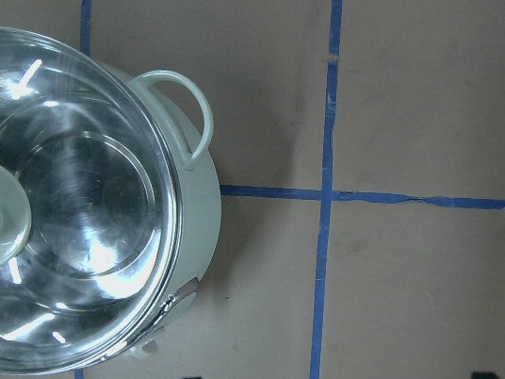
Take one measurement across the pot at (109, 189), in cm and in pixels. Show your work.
True size ≈ 20.5 cm
Edge pixels: (109, 68), (109, 357)
Size in pixels = 357 - 68 = 289 px
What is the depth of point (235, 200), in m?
0.431
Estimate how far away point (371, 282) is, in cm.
43.4
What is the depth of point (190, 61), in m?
0.421
